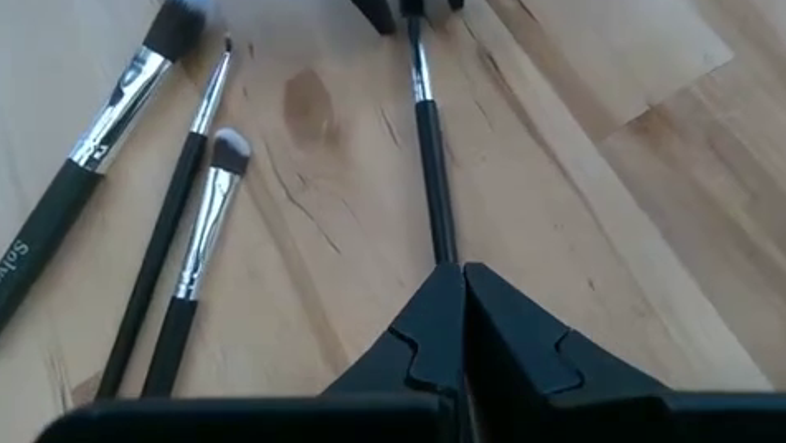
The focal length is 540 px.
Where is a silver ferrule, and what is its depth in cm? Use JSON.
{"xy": [94, 151], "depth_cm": 18.1}
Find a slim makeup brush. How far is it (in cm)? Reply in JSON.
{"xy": [179, 25], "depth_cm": 18.4}
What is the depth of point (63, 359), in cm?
17.3
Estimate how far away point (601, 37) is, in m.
0.153
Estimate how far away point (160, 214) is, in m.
0.174
